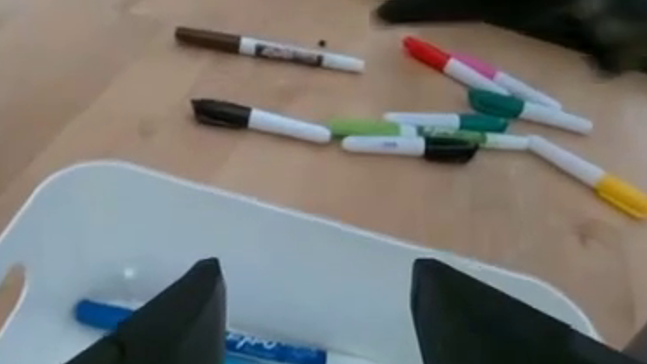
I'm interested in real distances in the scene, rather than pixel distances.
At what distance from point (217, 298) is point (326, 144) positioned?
0.27m

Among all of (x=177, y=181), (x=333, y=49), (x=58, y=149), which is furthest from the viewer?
(x=333, y=49)

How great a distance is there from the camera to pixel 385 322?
232mm

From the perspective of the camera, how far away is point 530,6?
10.58 inches

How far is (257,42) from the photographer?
400 millimetres

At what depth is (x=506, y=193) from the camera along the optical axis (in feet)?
1.18

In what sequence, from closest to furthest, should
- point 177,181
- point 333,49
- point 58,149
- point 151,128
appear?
point 177,181, point 58,149, point 151,128, point 333,49

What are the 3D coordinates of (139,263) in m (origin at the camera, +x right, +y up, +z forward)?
(-0.077, -0.034, 0.229)

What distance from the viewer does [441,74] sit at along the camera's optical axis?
17.16 inches

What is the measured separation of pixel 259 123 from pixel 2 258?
195mm

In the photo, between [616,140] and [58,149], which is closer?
[58,149]

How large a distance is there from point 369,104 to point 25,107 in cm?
22.0

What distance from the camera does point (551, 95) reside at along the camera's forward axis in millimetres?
447

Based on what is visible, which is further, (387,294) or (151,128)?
(151,128)

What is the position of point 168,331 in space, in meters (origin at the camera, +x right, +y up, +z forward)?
(-0.021, -0.020, 0.073)

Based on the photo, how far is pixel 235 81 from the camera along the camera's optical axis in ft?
1.24

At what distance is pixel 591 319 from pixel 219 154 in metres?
0.22

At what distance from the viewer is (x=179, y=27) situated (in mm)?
394

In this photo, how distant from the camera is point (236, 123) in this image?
0.34m

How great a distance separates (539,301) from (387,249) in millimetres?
55

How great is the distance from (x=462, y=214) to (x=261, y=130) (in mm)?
129

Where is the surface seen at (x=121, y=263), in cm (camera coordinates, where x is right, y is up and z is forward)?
(-8.4, -3.4, 22.7)

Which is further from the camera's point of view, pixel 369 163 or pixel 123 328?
pixel 369 163
